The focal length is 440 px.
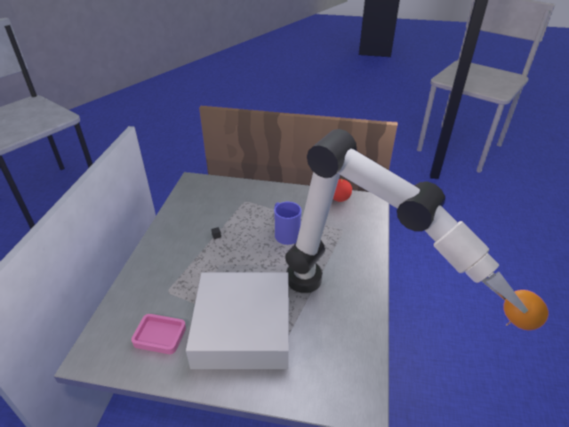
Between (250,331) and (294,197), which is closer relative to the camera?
(250,331)

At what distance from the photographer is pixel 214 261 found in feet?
3.897

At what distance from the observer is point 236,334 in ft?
3.034

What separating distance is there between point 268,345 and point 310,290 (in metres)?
0.228

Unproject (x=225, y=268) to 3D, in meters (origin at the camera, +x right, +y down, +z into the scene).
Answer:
(-0.158, 0.146, 1.168)

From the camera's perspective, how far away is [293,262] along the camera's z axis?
41.53 inches

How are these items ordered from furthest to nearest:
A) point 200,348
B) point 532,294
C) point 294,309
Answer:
point 294,309, point 200,348, point 532,294

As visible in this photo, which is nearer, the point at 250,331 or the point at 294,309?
the point at 250,331

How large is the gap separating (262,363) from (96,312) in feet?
1.430

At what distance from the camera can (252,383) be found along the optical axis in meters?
0.915

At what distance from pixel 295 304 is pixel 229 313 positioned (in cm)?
18.3

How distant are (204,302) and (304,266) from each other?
0.804 ft

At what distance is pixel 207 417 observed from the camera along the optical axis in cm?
146.1

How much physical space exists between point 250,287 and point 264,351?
17.3cm

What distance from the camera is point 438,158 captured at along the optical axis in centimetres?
244.1

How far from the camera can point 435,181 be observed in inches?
99.06

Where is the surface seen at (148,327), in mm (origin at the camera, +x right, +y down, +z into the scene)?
(-316, 267, 1018)

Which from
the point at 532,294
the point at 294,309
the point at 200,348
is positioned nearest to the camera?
the point at 532,294

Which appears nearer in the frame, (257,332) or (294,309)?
(257,332)

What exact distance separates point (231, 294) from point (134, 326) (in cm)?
24.3

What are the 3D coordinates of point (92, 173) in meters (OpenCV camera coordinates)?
(-0.548, -0.116, 1.249)

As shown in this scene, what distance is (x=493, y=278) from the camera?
772 mm

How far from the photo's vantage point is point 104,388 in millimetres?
920
